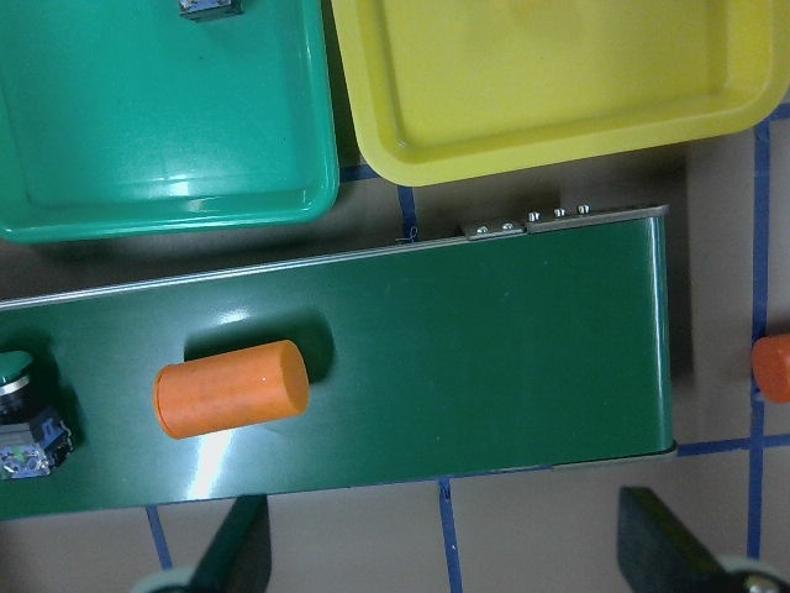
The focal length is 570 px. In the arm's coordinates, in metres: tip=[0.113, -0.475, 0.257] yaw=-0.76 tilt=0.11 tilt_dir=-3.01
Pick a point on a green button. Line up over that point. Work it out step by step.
Green button: pixel (19, 414)
Going straight down, the gripper lands at: (438, 331)
Gap right in the picture ≈ -0.259 m
Gap up in the picture ≈ -0.046 m
Picture right, in the arm's axes = (cos(yaw), sin(yaw)) = (cos(-0.76), sin(-0.76)) = (0.725, -0.689)
Picture up, in the arm's axes = (-sin(yaw), cos(yaw)) = (0.689, 0.725)
Move = gap right · picture right + gap up · picture up = -0.259 · (0.725, -0.689) + (-0.046) · (0.689, 0.725) = (-0.219, 0.145) m
New position = tip + move = (0.113, -0.475) + (-0.219, 0.145) = (-0.106, -0.330) m
Distance to move = √((-0.219)² + 0.145²) = 0.263 m
Lined up before the move (within 0.02 m)? 0.263 ≥ 0.02, so no
